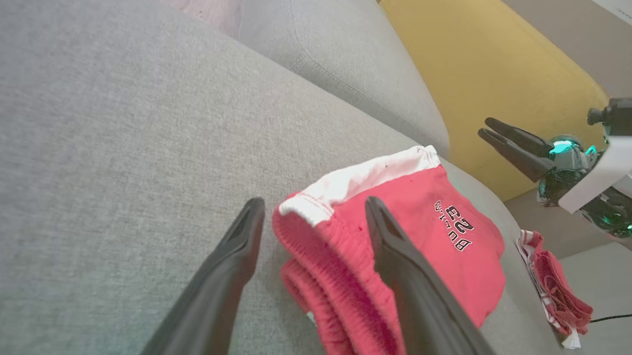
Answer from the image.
> How far from the camera would you say the yellow cushion at (478,61) is? In inches, please. Round it. Number only.
32
> Would you say the crumpled red-and-white cloth at (554,288) lies more than 10 inches from where the camera is?
Yes
> Depth estimate for the spot at pixel (57,37), please. In inches, please. Round it. Number only.
6
